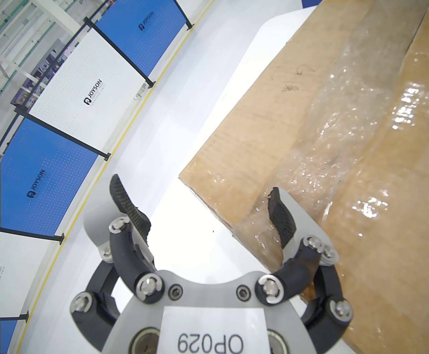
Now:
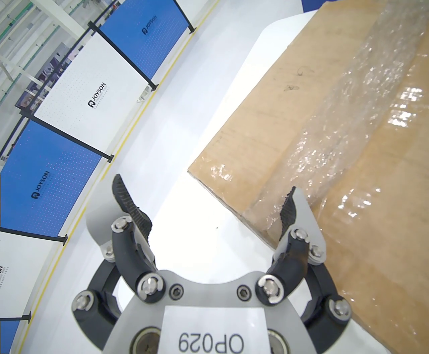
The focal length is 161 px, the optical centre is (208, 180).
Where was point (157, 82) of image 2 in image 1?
[154, 79]
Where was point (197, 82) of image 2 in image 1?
[195, 80]
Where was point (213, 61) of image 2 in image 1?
[211, 58]
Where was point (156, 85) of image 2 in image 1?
[153, 83]
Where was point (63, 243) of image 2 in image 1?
[59, 242]
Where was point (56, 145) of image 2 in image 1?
[52, 144]
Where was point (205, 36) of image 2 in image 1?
[203, 32]
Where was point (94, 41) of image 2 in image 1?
[90, 37]
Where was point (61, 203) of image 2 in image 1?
[57, 202]
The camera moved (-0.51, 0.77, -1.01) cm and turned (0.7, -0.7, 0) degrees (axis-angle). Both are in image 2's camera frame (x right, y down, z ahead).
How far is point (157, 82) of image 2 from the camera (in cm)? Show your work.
In image 1: (154, 79)
Lens distortion: small
Corrected for the turn = (154, 79) rotated by (-0.7, 0.7, 0) degrees = (157, 82)
Parallax in x = 157 − 157 = 0 px, too small to triangulate
Depth ≈ 267.9 cm
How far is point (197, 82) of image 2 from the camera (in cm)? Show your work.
In image 1: (195, 80)
Lens distortion: small
Corrected for the turn = (195, 80) rotated by (-0.7, 0.7, 0) degrees = (197, 83)
Parallax in y = 83 − 82 = 1 px, too small to triangulate
Depth ≈ 196.5 cm
